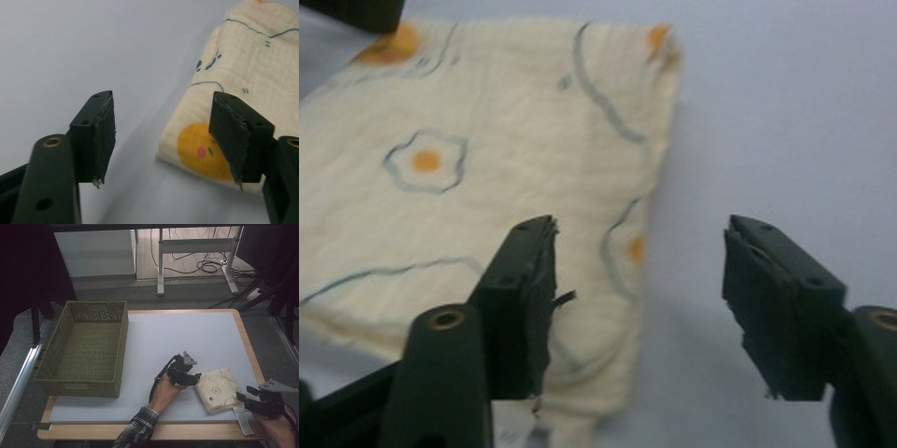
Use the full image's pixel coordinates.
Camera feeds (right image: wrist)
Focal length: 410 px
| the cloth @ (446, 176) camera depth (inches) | 6.0 |
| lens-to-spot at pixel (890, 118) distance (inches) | 6.5 |
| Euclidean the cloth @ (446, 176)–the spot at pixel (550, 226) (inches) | 3.0 |
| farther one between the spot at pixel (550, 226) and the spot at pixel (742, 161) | spot at pixel (742, 161) |
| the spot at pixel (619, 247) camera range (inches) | 4.4 |
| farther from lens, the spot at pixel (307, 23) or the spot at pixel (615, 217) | spot at pixel (307, 23) |
